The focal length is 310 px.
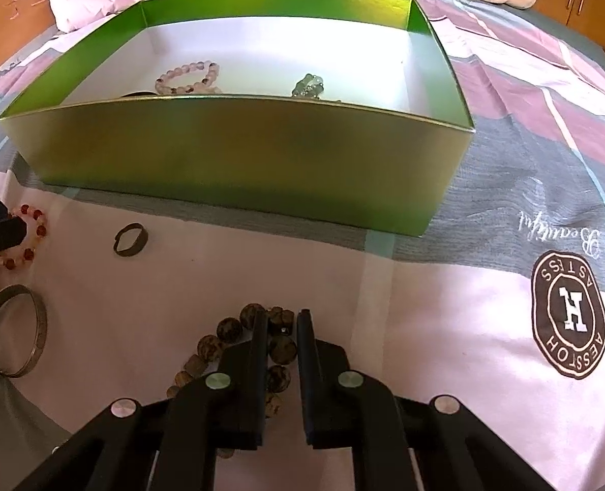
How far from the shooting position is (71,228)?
0.16 meters

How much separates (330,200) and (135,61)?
0.901 ft

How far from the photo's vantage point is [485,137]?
204 mm

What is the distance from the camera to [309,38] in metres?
0.25

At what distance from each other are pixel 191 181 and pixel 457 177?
16.1 cm

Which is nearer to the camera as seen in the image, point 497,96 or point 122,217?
point 122,217

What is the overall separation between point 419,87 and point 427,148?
10.8cm

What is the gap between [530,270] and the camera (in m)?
0.15

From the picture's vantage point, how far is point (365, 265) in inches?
5.91

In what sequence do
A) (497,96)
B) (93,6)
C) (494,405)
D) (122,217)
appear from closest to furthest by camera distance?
1. (494,405)
2. (122,217)
3. (497,96)
4. (93,6)

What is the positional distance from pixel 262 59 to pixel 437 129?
0.723ft

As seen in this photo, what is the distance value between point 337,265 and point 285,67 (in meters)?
0.19

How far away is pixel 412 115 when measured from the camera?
0.10 metres

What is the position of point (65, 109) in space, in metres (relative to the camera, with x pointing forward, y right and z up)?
(0.113, -0.118, 0.069)

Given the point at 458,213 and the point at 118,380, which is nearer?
the point at 118,380

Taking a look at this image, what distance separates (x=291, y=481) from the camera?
10.0 centimetres

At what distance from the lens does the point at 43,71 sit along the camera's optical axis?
0.15 m

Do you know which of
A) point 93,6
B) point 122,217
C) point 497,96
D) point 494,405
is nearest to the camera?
point 494,405

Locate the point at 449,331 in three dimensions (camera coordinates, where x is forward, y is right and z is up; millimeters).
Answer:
(133, 70, -40)

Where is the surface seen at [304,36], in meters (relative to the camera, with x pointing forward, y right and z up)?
(0.248, 0.005, 0.197)

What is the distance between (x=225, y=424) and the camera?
0.07 m

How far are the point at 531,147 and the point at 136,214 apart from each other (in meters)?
0.30

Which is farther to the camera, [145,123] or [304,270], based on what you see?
[304,270]
